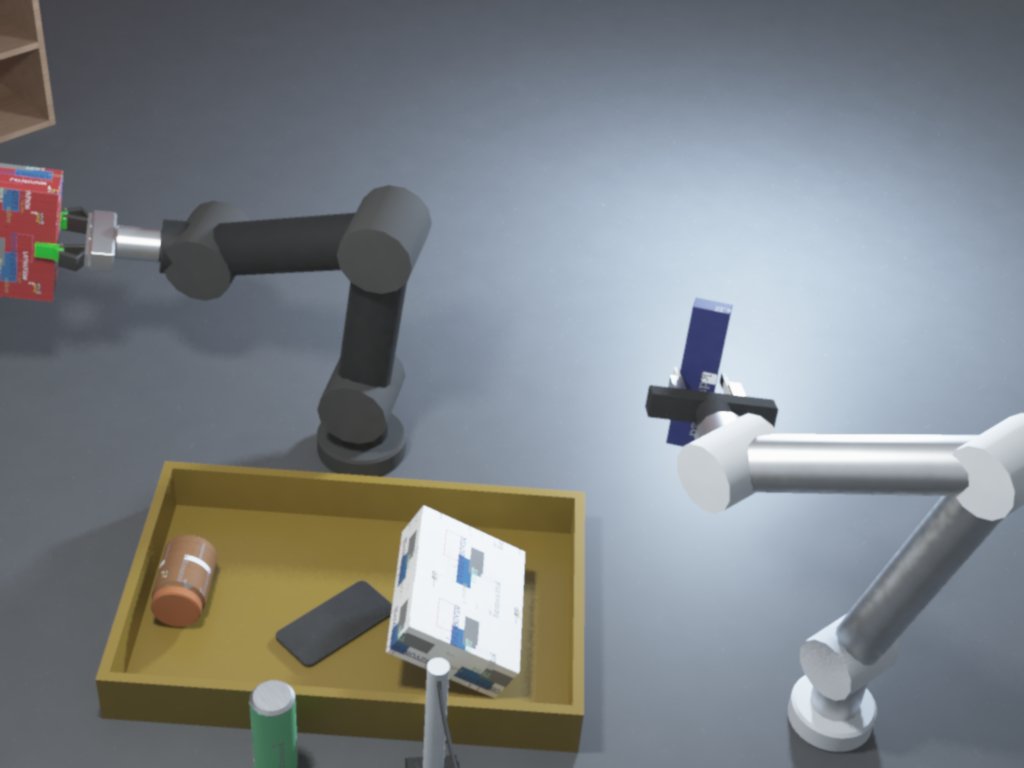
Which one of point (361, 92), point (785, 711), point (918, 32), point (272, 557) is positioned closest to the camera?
point (785, 711)

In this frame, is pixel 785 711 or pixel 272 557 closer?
pixel 785 711

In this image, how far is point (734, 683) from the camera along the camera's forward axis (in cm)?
205.4

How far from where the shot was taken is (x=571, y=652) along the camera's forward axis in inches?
79.48

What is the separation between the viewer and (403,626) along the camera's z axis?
76.44 inches

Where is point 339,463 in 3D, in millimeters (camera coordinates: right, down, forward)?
(-256, 118, 2300)

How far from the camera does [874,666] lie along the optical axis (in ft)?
6.248

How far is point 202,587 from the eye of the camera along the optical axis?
6.731 feet

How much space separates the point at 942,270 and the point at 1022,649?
0.916m

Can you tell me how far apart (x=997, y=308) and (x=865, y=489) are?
1.231 m

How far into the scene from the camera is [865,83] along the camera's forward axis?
3.389 metres

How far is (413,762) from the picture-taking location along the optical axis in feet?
6.252

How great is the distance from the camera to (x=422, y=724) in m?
1.927

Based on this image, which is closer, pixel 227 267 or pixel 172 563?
pixel 172 563

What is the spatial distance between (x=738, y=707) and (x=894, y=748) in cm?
20.3

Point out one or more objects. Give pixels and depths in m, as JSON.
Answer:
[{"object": "phone", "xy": [334, 623], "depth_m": 2.076}]

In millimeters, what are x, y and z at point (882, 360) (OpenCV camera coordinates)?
(627, -40, 2621)

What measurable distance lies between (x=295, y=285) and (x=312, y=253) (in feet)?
1.807
